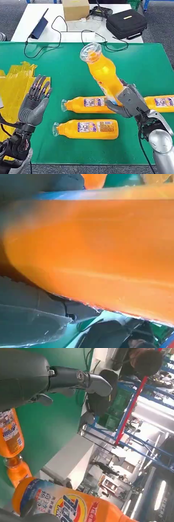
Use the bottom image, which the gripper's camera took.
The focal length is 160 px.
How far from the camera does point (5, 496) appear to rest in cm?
63.5

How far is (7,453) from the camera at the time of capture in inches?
16.43

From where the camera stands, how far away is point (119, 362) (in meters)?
1.045

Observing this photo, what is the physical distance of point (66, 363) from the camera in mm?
634

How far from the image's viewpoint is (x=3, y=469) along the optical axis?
0.555 metres
